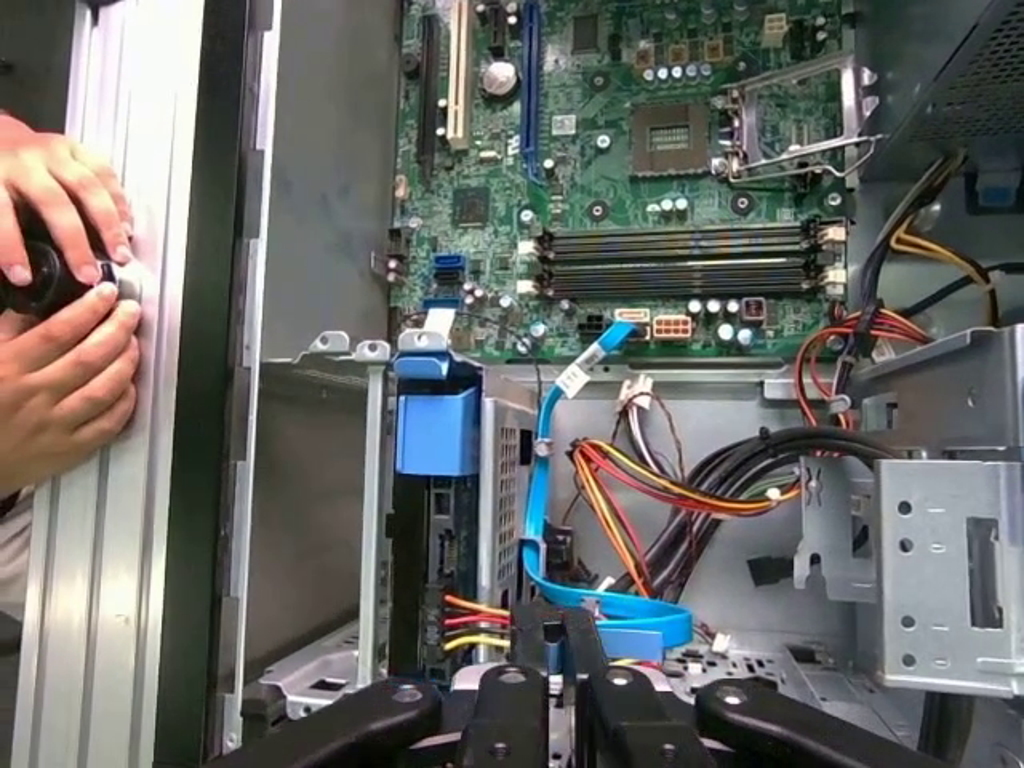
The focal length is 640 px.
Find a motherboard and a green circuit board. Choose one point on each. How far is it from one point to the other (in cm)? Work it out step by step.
Motherboard: pixel (578, 192), depth ≈ 35.2 cm
Green circuit board: pixel (613, 55), depth ≈ 35.0 cm
Difference in the image plane ≈ 7.9 cm
Depth difference = 35.2 − 35.0 = 0.2 cm
Distance = √(difference in the image plane² + depth difference²) = √(7.9² + 0.2²) = 7.9 cm
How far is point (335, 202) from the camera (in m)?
0.318
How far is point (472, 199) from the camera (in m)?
0.365
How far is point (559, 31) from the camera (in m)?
0.362
